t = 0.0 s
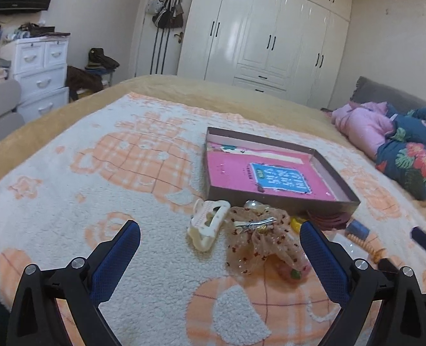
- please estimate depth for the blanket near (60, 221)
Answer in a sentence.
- The distance from the camera to the blanket near (60, 221) is 7.2 inches.
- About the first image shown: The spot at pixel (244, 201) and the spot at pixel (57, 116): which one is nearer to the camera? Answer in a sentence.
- In the comparison between the spot at pixel (244, 201) and the spot at pixel (57, 116), the closer to the camera is the spot at pixel (244, 201).
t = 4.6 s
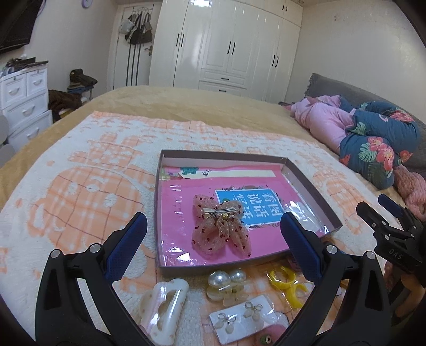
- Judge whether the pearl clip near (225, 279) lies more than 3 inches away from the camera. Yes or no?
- Yes
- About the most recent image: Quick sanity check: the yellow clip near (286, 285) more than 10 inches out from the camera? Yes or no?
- No
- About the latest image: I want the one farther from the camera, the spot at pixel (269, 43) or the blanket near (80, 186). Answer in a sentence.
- Of the pair the spot at pixel (269, 43) and the blanket near (80, 186), the one farther out is the spot at pixel (269, 43).
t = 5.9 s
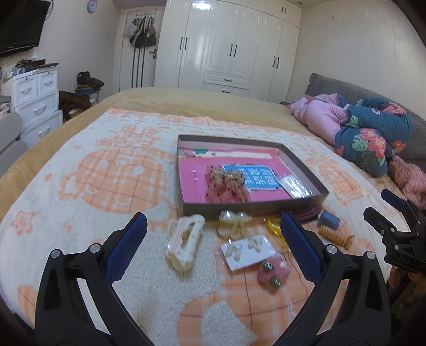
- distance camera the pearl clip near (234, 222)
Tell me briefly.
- The pearl clip near (234, 222) sits 8.2 inches from the camera.
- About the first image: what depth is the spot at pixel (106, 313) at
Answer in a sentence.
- Along the camera's viewing axis, the spot at pixel (106, 313) is 4.7 inches out.
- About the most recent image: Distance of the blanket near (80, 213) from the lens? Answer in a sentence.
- The estimated depth of the blanket near (80, 213) from the camera is 7.3 inches.
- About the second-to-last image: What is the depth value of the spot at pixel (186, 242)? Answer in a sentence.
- The camera's distance to the spot at pixel (186, 242) comes out to 7.8 inches.
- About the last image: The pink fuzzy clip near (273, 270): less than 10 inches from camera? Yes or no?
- Yes
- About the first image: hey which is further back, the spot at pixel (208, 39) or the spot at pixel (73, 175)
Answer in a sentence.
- When the spot at pixel (208, 39) and the spot at pixel (73, 175) are compared by camera distance, the farther is the spot at pixel (208, 39).
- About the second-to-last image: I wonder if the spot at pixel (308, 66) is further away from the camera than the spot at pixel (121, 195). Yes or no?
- Yes
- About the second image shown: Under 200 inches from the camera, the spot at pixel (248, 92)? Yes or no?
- Yes
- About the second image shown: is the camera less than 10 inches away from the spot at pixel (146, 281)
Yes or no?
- Yes
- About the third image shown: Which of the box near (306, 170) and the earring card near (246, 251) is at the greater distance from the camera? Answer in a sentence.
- Of the box near (306, 170) and the earring card near (246, 251), the one sitting further away is the box.
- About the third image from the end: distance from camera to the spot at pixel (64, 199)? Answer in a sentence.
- The spot at pixel (64, 199) has a depth from the camera of 8.4 inches.
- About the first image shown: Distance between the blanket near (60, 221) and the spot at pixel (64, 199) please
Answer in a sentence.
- Taking depth into account, the blanket near (60, 221) and the spot at pixel (64, 199) are 1.6 inches apart.
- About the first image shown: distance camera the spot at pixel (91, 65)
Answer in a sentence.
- The range from the camera to the spot at pixel (91, 65) is 66.4 inches.
